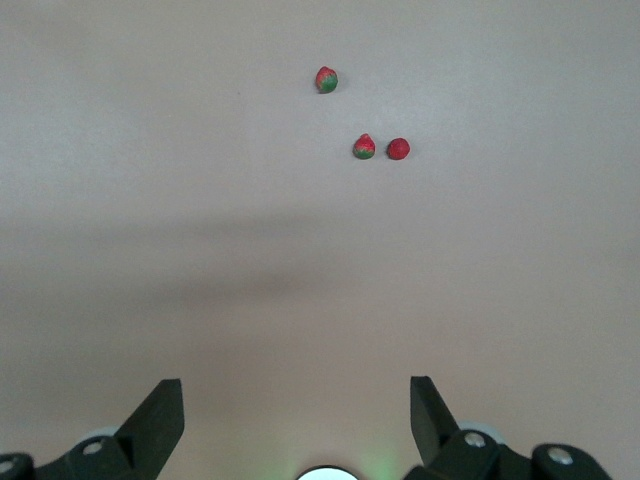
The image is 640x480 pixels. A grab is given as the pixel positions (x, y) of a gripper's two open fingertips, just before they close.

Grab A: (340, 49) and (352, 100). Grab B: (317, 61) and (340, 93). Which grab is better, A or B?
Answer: B

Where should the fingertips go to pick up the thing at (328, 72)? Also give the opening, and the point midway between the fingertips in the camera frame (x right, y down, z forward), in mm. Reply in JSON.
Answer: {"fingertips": [[309, 81], [343, 76]], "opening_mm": 51, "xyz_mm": [6, -242, 575]}

